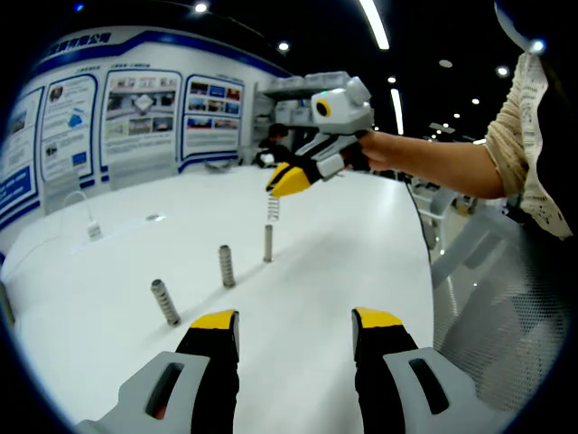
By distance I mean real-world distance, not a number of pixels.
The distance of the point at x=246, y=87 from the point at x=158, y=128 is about 147 centimetres.
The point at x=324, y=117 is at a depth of 24 centimetres.
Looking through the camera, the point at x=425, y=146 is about 21 centimetres away.
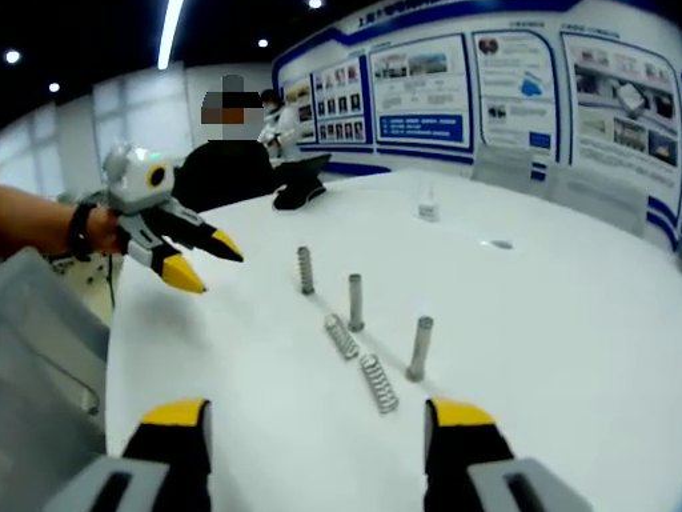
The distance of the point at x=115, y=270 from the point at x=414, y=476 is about 314 centimetres.
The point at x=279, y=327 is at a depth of 27 centimetres.
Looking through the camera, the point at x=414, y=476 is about 13 centimetres away.
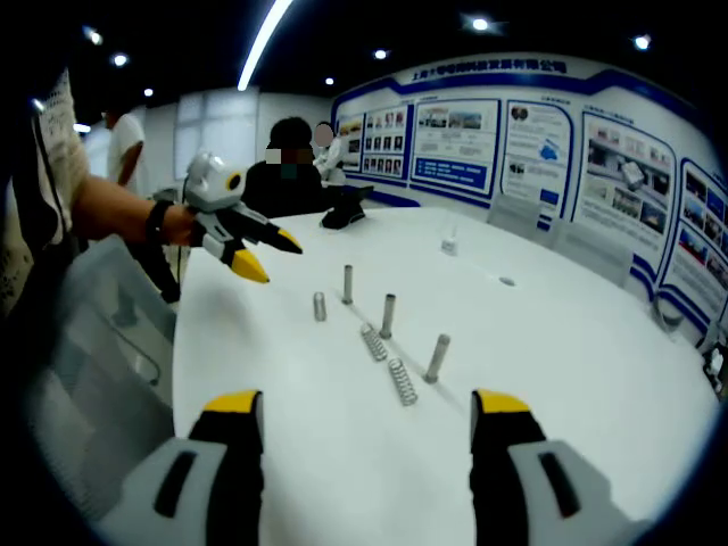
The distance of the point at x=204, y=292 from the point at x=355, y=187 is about 397 centimetres.
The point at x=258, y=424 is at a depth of 9 centimetres.
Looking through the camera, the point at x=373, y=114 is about 303 centimetres away.
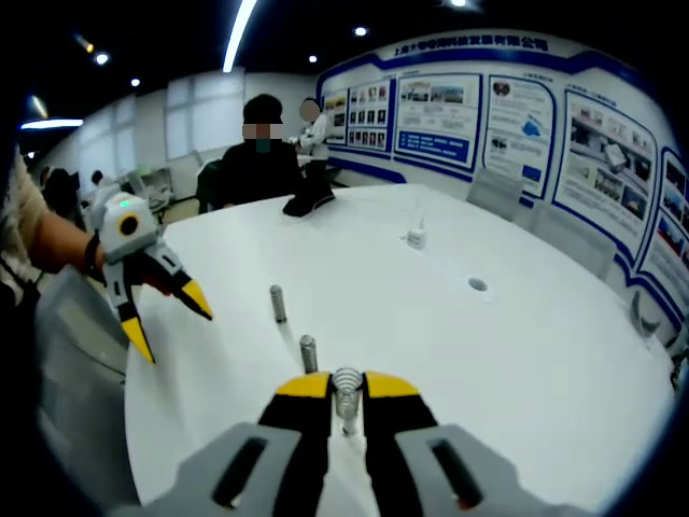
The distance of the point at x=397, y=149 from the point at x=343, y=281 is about 274 centimetres.
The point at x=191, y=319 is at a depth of 27 centimetres.
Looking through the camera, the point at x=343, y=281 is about 37 centimetres away.
